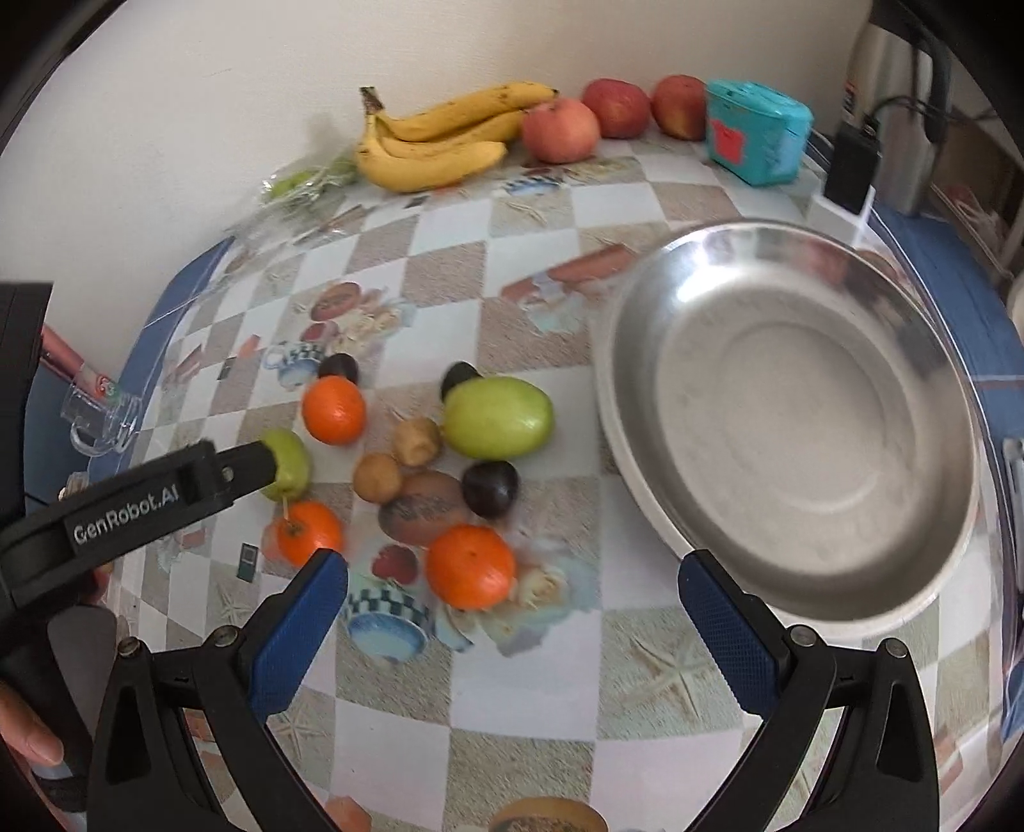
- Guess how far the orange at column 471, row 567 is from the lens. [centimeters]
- 14.9 cm or so.
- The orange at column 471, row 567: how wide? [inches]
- Around 1.5 in, I'd say.
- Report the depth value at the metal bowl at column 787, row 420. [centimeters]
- Roughly 16.5 cm.
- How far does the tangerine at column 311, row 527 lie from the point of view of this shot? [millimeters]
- Roughly 175 mm.
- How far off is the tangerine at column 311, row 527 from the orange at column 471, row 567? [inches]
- About 3.5 in apart.
